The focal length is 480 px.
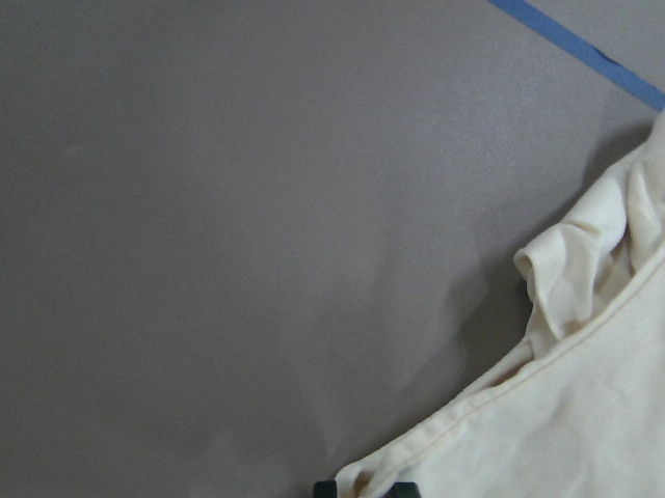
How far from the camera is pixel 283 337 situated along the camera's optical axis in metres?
0.162

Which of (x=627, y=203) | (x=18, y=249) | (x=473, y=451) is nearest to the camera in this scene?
(x=18, y=249)

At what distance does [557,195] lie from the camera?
19.4 cm

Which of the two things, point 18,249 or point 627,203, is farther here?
point 627,203

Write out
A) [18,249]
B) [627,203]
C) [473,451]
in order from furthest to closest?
[627,203], [473,451], [18,249]

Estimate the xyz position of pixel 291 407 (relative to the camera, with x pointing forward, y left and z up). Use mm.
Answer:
(160, 14, -51)

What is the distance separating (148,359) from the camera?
0.151m

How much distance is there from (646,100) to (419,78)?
105 millimetres

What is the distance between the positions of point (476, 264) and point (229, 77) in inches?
4.42

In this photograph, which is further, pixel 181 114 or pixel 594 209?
pixel 594 209

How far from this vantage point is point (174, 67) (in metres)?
0.163

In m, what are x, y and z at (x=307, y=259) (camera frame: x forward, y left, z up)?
(0.167, 0.009, -0.003)

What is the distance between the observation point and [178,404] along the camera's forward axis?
152mm

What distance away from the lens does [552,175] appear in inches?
7.65

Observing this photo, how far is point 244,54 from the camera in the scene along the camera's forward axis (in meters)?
0.170

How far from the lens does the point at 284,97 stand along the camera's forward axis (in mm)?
172

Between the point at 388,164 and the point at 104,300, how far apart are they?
10.7 cm

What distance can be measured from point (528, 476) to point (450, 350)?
0.052m

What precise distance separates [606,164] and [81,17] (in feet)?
0.675

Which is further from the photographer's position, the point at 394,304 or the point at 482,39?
the point at 482,39

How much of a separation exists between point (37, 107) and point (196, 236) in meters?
0.063

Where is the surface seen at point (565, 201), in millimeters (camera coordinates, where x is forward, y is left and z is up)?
(195, -94, 20)

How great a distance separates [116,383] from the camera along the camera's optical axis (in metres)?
0.148
